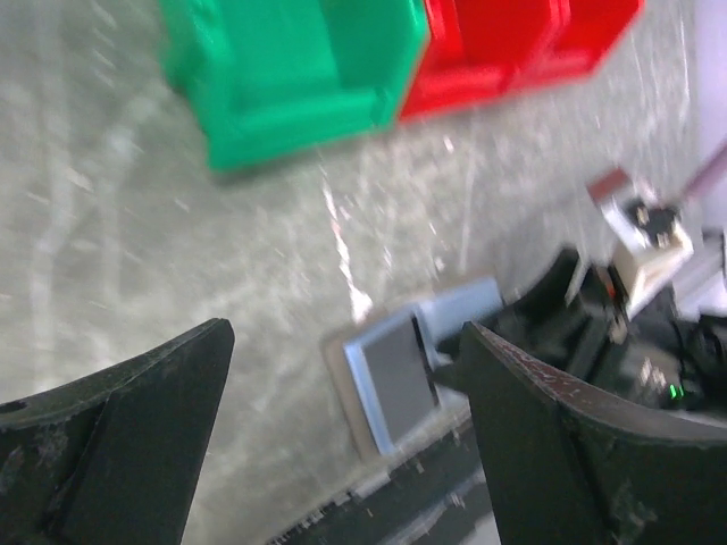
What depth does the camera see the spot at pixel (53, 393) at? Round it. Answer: 8 centimetres
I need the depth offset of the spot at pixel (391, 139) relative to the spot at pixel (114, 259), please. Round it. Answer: 9 centimetres
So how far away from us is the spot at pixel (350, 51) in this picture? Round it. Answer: 28 centimetres
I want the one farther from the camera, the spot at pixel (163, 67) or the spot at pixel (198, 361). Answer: The spot at pixel (163, 67)
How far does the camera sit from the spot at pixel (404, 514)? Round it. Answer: 36 centimetres
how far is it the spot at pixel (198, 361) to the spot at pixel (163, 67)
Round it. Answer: 18 centimetres
